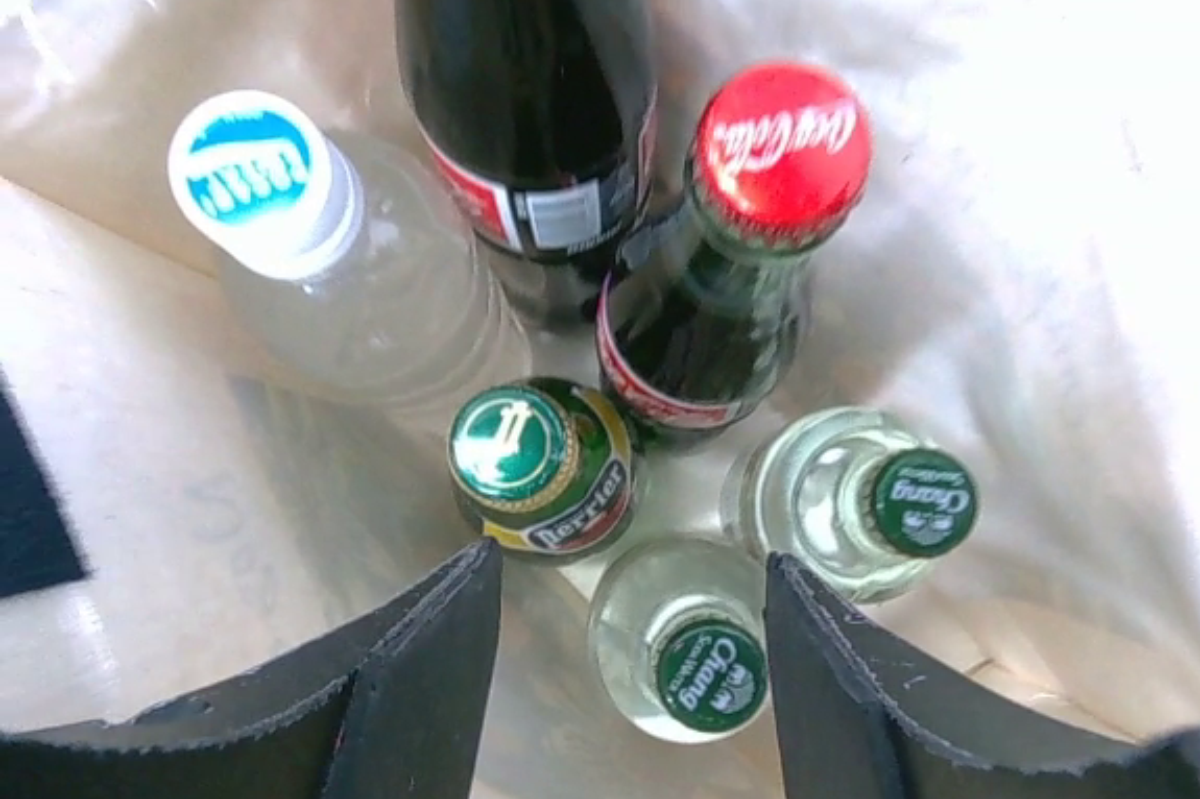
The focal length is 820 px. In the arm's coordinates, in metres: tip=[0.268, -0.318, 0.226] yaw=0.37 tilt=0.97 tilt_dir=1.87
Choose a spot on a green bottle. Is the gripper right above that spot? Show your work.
Green bottle: pixel (545, 459)
Where the gripper would land: (613, 556)
Error right in the picture ≈ -0.017 m
Error up in the picture ≈ 0.022 m
Picture right, in the arm's axes = (cos(yaw), sin(yaw)) = (cos(0.37), sin(0.37)) = (0.932, 0.362)
Picture up, in the arm's axes = (-sin(yaw), cos(yaw)) = (-0.362, 0.932)
Move = error right × picture right + error up × picture up = -0.017 × (0.932, 0.362) + 0.022 × (-0.362, 0.932) = (-0.024, 0.014) m
New position = tip + move = (0.268, -0.318) + (-0.024, 0.014) = (0.244, -0.304) m
Length of the move = √((-0.024)² + 0.014²) = 0.028 m
Lined up (within 0.02 m)? 0.028 ≥ 0.02, so no
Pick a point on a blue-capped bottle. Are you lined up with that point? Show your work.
Blue-capped bottle: pixel (355, 272)
Where the gripper would land: (613, 556)
Error right in the picture ≈ -0.062 m
Error up in the picture ≈ 0.065 m
Picture right, in the arm's axes = (cos(yaw), sin(yaw)) = (cos(0.37), sin(0.37)) = (0.932, 0.362)
Picture up, in the arm's axes = (-sin(yaw), cos(yaw)) = (-0.362, 0.932)
Move = error right × picture right + error up × picture up = -0.062 × (0.932, 0.362) + 0.065 × (-0.362, 0.932) = (-0.081, 0.038) m
New position = tip + move = (0.268, -0.318) + (-0.081, 0.038) = (0.187, -0.280) m
Length of the move = √((-0.081)² + 0.038²) = 0.089 m
Lined up (within 0.02 m)? 0.089 ≥ 0.02, so no
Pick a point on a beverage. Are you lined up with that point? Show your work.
Beverage: pixel (850, 495)
Where the gripper would land: (613, 556)
Error right in the picture ≈ 0.059 m
Error up in the picture ≈ 0.018 m
Picture right, in the arm's axes = (cos(yaw), sin(yaw)) = (cos(0.37), sin(0.37)) = (0.932, 0.362)
Picture up, in the arm's axes = (-sin(yaw), cos(yaw)) = (-0.362, 0.932)
Move = error right × picture right + error up × picture up = 0.059 × (0.932, 0.362) + 0.018 × (-0.362, 0.932) = (0.048, 0.038) m
New position = tip + move = (0.268, -0.318) + (0.048, 0.038) = (0.316, -0.280) m
Length of the move = √(0.048² + 0.038²) = 0.061 m
Lined up (within 0.02 m)? 0.061 ≥ 0.02, so no
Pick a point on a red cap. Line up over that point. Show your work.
Red cap: pixel (781, 147)
Where the gripper would land: (613, 556)
Error right in the picture ≈ 0.019 m
Error up in the picture ≈ 0.063 m
Picture right, in the arm's axes = (cos(yaw), sin(yaw)) = (cos(0.37), sin(0.37)) = (0.932, 0.362)
Picture up, in the arm's axes = (-sin(yaw), cos(yaw)) = (-0.362, 0.932)
Move = error right × picture right + error up × picture up = 0.019 × (0.932, 0.362) + 0.063 × (-0.362, 0.932) = (-0.005, 0.066) m
New position = tip + move = (0.268, -0.318) + (-0.005, 0.066) = (0.263, -0.252) m
Length of the move = √((-0.005)² + 0.066²) = 0.066 m
Lined up already (within 0.02 m)? 0.066 ≥ 0.02, so no
